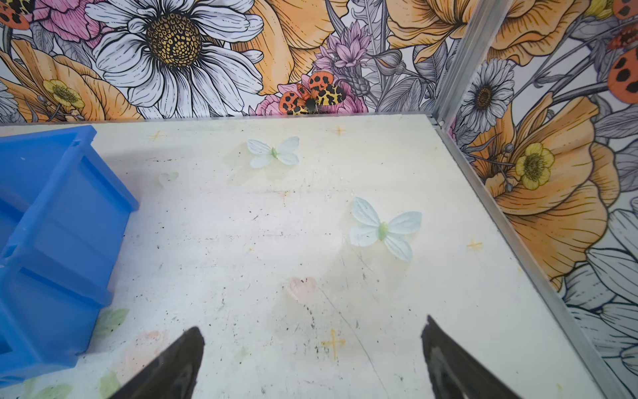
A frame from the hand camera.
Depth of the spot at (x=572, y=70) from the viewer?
Roughly 28.9 cm.
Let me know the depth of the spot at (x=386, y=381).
21.8 cm from the camera.
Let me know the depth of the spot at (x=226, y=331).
Somewhere near 24.4 cm.
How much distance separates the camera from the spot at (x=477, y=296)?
About 26.7 cm.
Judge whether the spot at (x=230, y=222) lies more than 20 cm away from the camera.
yes
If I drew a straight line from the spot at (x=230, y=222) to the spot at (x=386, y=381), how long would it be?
About 26.4 cm.
